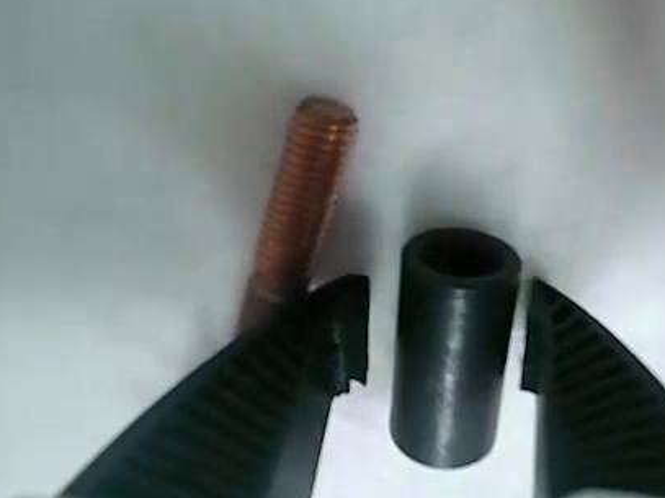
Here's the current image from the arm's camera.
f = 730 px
I need the width of the short black tubular sleeve.
A. 4.1 cm B. 1.9 cm C. 19.5 cm D. 9.0 cm
Answer:
B
longest dimension the short black tubular sleeve
A. 8.7 cm B. 6.1 cm C. 12.3 cm D. 4.3 cm
Answer:
D
Depth reading at the copper-coloured threaded bolt?
A. 20.0 cm B. 11.3 cm
Answer:
B
How far away from the viewer does the short black tubular sleeve sit?
A. 35.9 cm B. 20.8 cm C. 12.0 cm
Answer:
C
